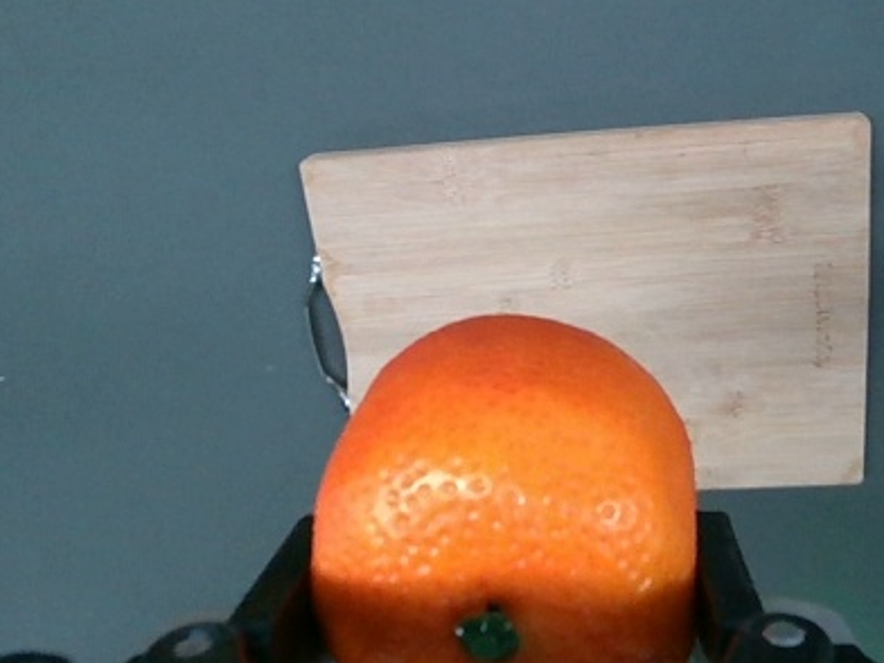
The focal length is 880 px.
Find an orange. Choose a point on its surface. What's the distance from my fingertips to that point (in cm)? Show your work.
Where the fingertips would meet: at (515, 590), depth ≈ 16.4 cm
Orange: at (506, 510), depth ≈ 13.1 cm
Forward = object depth - fingertip depth = 13.1 - 16.4 = -3.3 cm
Right of the fingertips ≈ 0.1 cm
Down from the fingertips ≈ -2.5 cm
Total distance = √(forward² + right² + down²) = √((-3.3)² + 0.1² + (-2.5)²) = 4.1 cm
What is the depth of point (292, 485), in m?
0.614
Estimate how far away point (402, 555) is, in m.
0.131
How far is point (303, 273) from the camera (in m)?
0.556
